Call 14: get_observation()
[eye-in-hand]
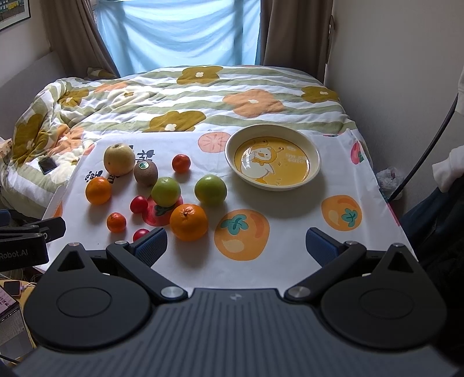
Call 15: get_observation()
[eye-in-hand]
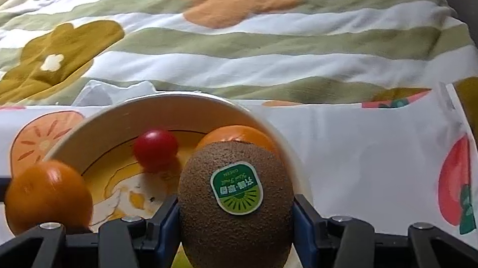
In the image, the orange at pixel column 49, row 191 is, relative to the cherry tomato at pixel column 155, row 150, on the left.
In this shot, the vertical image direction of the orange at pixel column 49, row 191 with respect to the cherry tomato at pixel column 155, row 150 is down.
